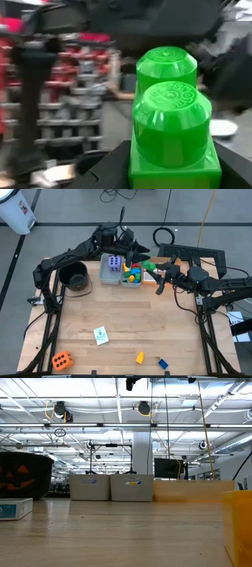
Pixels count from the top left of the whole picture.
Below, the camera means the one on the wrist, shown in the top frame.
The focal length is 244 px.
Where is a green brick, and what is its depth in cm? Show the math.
Position in the image: (173, 149)
Endpoints: (133, 126), (210, 126)
Apparent span = 210 - 133 = 77 px
Actual span: about 2.5 cm
Depth = focal length * actual span / apparent span = 244 * 2.5 / 77 = 7.9 cm
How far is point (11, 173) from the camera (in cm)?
58.8
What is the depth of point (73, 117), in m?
2.273
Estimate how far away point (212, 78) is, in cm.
18.6
